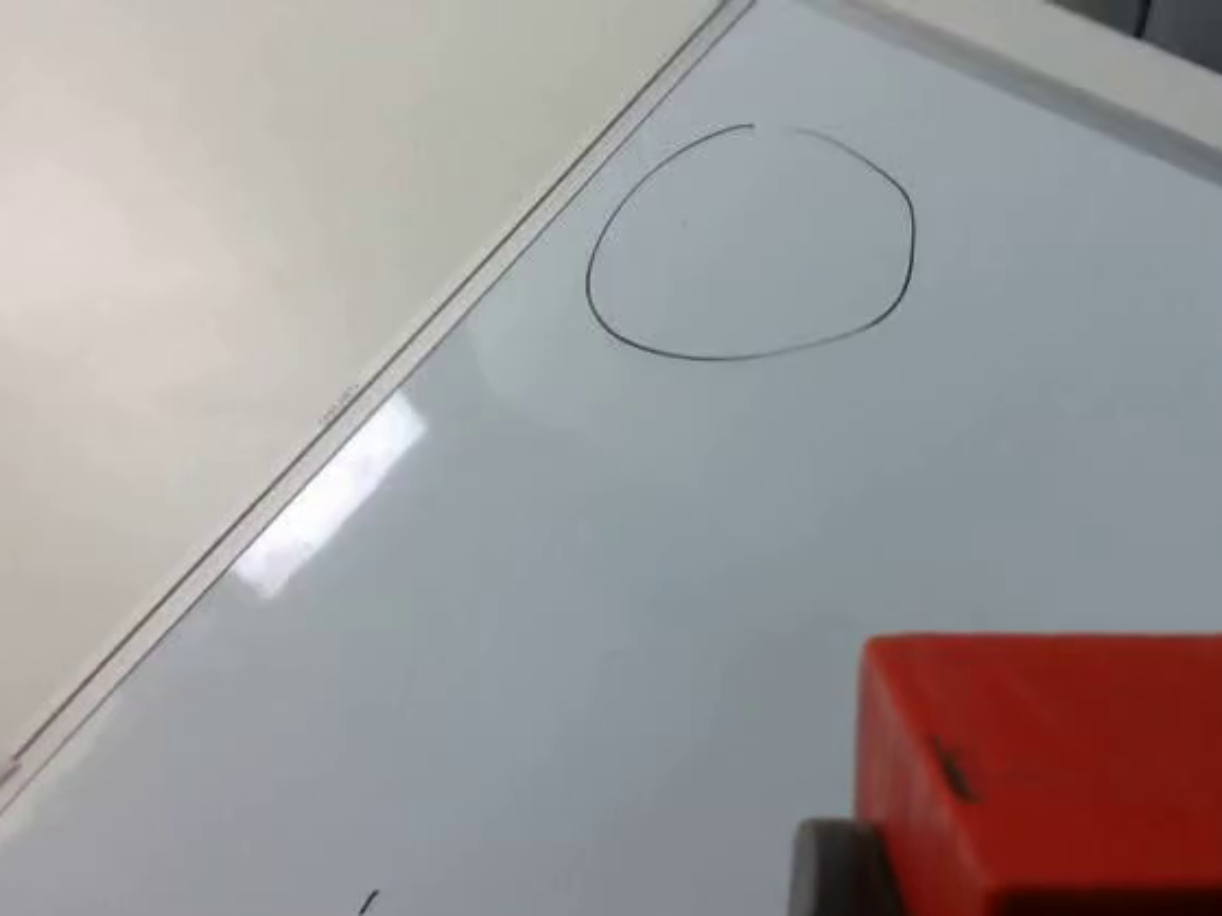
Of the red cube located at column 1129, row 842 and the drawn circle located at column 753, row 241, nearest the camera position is the red cube.
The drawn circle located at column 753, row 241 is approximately 5 inches in width.
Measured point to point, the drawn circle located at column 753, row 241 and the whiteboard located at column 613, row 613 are 7 inches apart.
